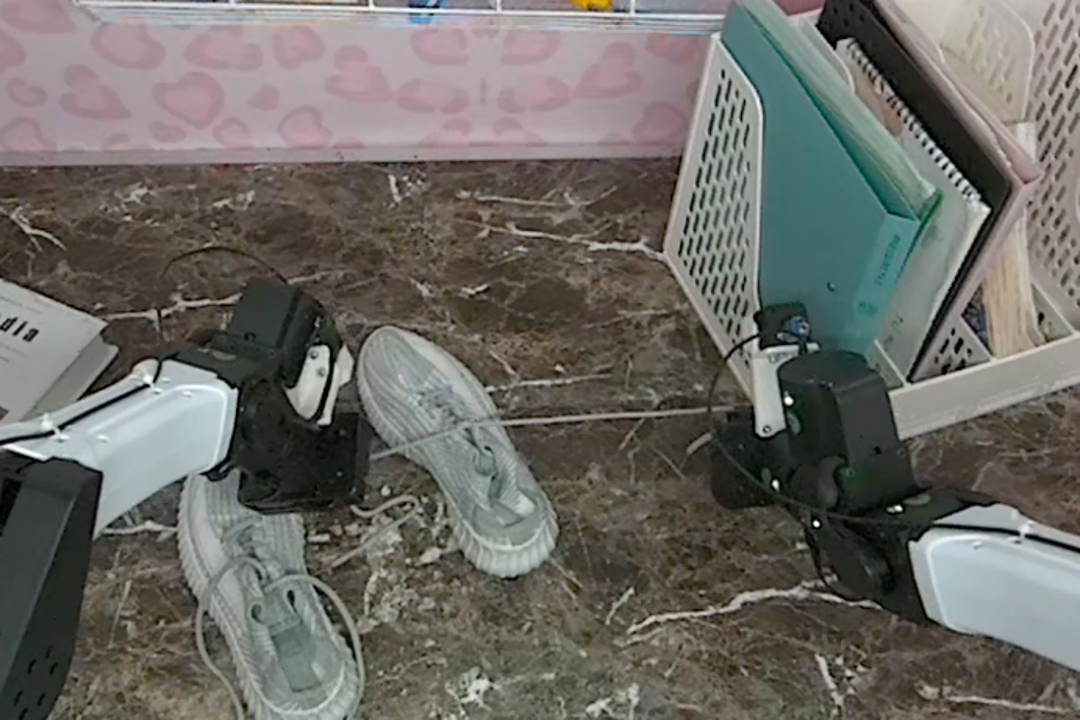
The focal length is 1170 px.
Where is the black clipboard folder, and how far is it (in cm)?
(854, 13), 91.0 cm
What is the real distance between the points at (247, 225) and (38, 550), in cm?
69.8
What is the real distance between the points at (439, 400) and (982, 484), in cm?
46.2
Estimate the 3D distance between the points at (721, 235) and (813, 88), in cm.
20.9
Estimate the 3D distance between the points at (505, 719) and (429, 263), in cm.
44.1
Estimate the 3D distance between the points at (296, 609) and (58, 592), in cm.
36.4
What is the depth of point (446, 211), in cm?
119.1
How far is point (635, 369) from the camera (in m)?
1.066
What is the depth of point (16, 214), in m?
1.192
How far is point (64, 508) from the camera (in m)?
0.507
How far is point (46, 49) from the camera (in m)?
1.169
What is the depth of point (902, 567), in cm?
66.1
